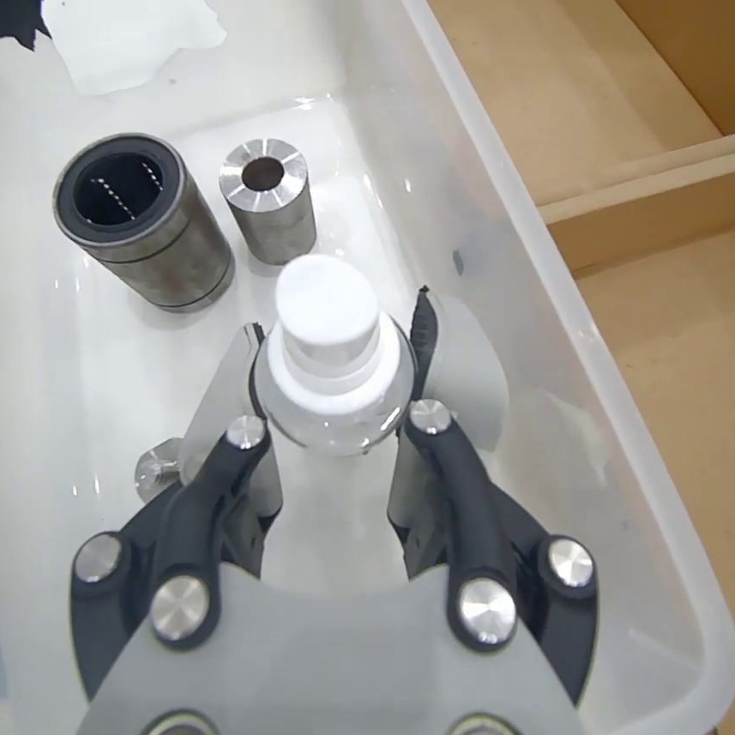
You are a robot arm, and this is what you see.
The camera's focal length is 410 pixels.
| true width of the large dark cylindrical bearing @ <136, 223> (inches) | 2.0 |
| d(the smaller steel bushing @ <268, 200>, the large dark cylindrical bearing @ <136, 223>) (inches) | 2.0 |
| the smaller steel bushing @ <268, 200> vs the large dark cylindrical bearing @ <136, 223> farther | smaller steel bushing |
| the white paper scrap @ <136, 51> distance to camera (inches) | 7.7 |
